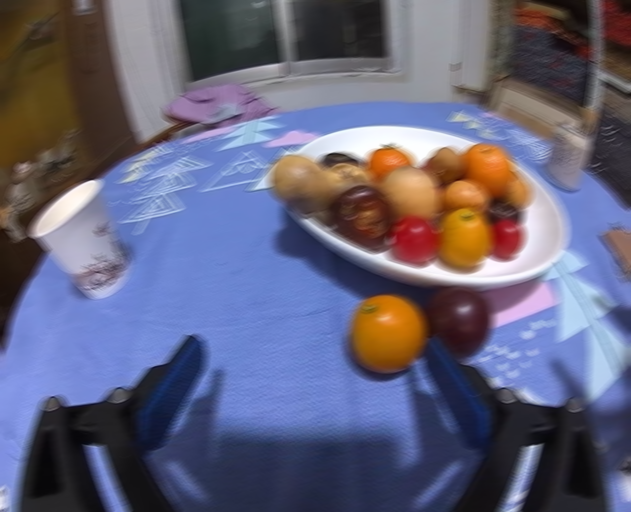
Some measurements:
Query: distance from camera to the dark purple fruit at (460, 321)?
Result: 11.3 cm
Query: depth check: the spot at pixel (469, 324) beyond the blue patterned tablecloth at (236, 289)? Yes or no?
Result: No
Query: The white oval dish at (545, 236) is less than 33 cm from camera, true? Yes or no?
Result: Yes
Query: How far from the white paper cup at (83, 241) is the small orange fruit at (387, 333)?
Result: 21.1 cm
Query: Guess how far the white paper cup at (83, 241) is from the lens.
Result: 14.9 cm
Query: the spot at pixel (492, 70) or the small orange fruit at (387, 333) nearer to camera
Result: The small orange fruit at (387, 333)
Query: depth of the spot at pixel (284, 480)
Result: 9.4 cm
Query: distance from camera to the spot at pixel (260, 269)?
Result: 19.4 cm
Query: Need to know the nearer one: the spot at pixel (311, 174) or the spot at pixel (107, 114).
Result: The spot at pixel (311, 174)
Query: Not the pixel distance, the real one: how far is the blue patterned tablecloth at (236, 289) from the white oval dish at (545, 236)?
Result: 24.7 cm
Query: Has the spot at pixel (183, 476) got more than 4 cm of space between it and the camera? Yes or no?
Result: Yes
